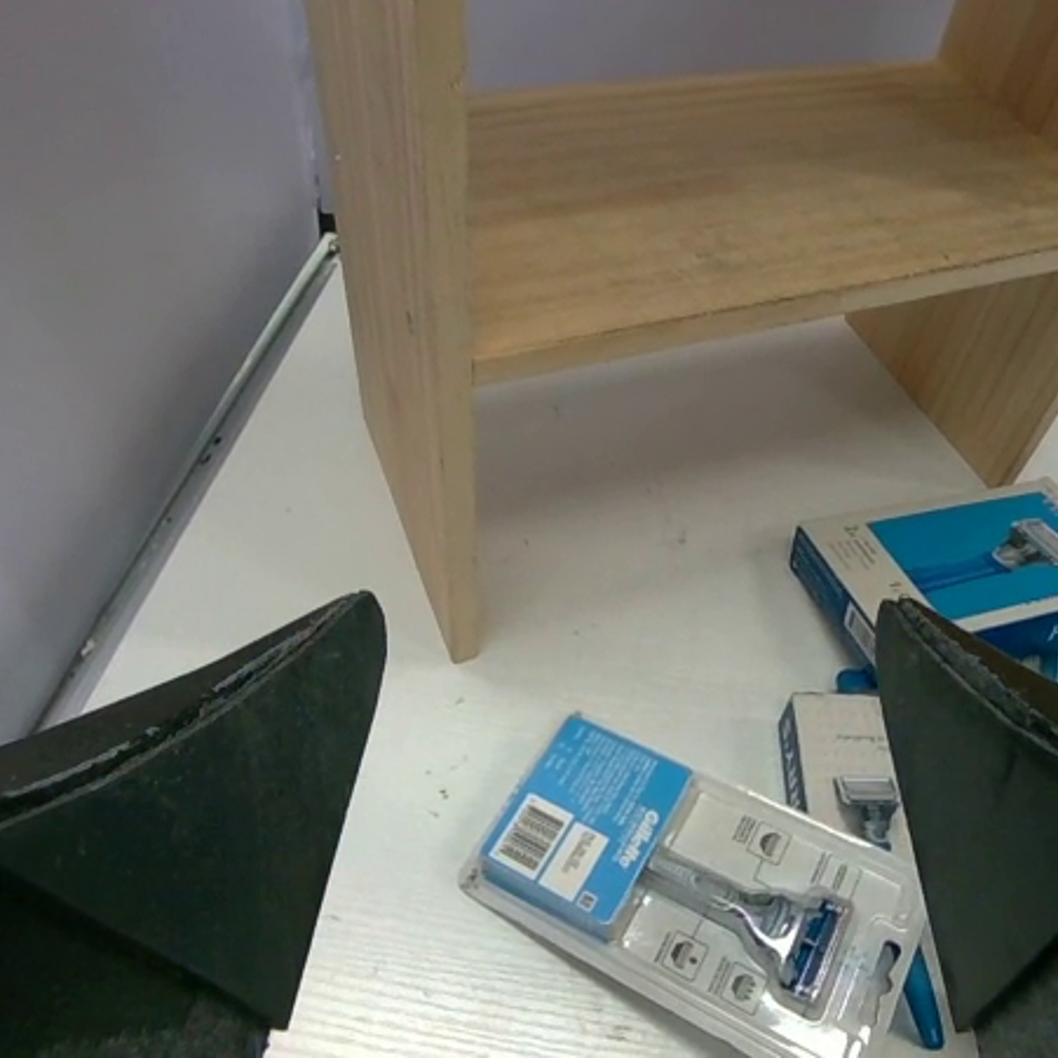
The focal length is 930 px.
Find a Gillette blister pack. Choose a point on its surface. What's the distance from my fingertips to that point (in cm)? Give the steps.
Where the fingertips would meet: at (632, 612), depth: about 14.9 cm
Gillette blister pack: at (744, 916), depth: about 40.3 cm
Ahead = object depth - fingertip depth = 40.3 - 14.9 = 25.4 cm
Right of the fingertips: about 4.1 cm
Down from the fingertips: about 16.3 cm
Total distance = sqrt(ahead^2 + right^2 + down^2) = sqrt(25.4^2 + 4.1^2 + 16.3^2) = 30.5 cm
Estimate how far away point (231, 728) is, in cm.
9.6
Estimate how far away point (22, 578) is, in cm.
45.7
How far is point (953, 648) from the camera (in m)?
0.116
